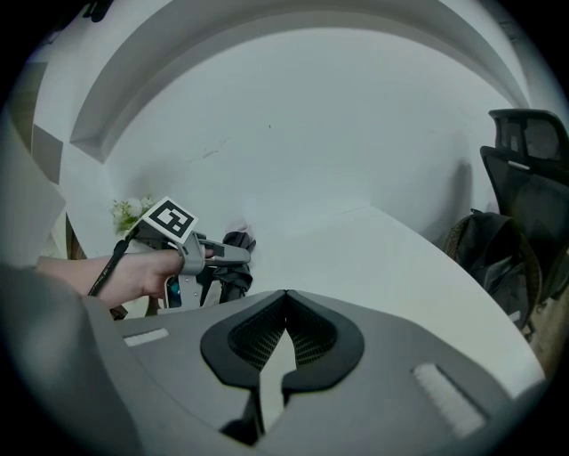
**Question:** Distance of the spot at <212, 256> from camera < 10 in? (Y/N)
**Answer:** Y

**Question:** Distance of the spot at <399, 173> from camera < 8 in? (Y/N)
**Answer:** N

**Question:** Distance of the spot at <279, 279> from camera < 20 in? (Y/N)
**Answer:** Y

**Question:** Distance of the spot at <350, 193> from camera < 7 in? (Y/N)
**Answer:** N

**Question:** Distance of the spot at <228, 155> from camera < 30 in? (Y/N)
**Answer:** Y

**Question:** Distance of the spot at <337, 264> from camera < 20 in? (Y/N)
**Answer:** Y

